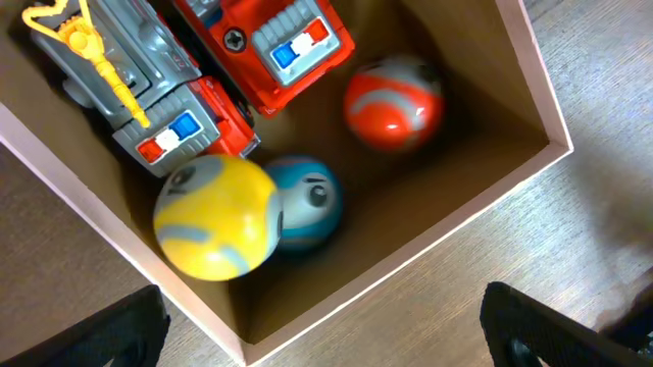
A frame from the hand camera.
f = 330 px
Relative to the camera, the surface at (516, 44) sits at a depth of 0.140 m.
As far as I can tell, the surface at (355, 246) is 0.187 m from the camera.
From the camera's viewpoint, the farther of the surface at (417, 254) and the surface at (417, 94) is the surface at (417, 94).
